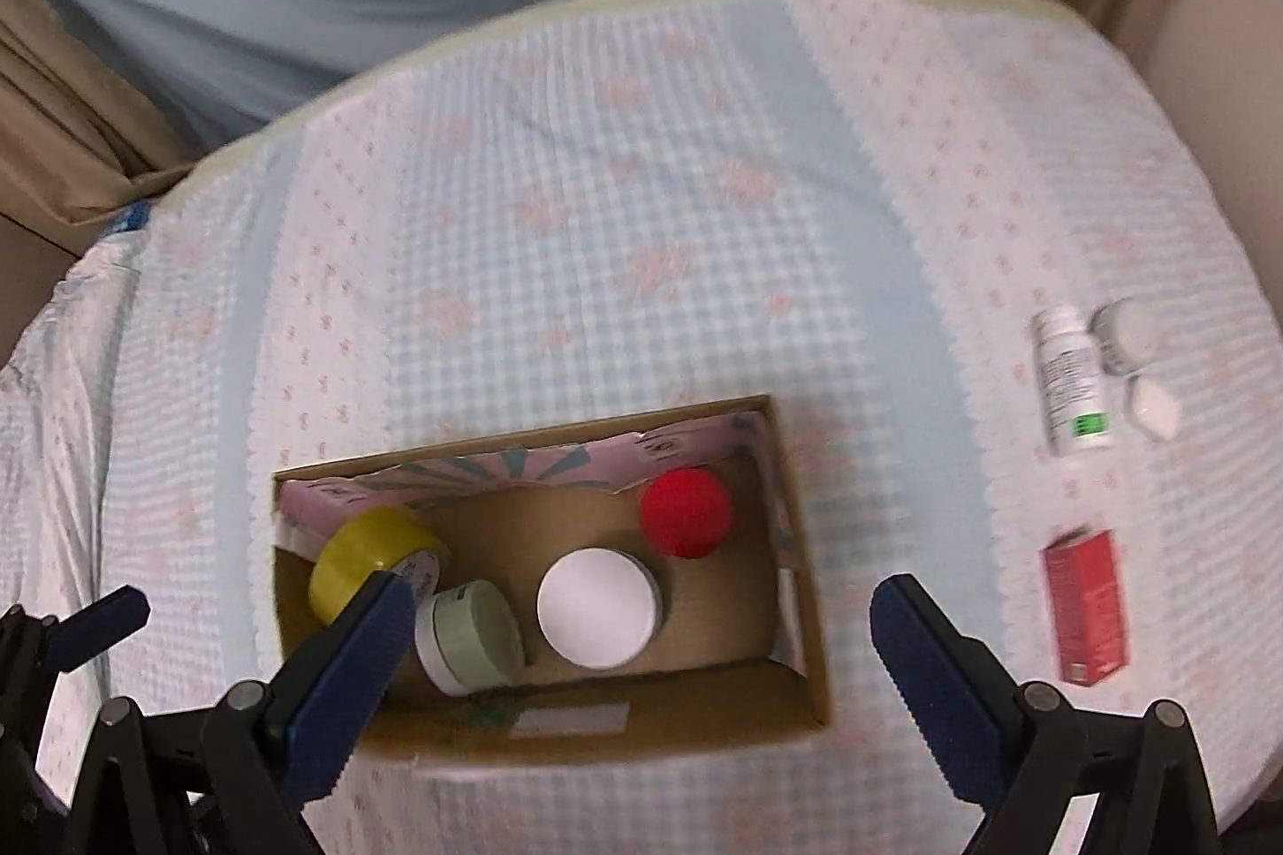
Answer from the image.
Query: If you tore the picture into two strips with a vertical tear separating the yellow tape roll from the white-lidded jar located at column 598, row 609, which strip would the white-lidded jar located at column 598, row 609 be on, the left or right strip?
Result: Right.
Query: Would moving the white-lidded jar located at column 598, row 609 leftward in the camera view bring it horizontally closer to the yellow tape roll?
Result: Yes.
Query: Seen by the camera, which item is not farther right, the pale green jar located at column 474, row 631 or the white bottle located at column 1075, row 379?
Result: The pale green jar.
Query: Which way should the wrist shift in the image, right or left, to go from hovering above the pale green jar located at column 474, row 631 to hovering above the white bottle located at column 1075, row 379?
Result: Right.
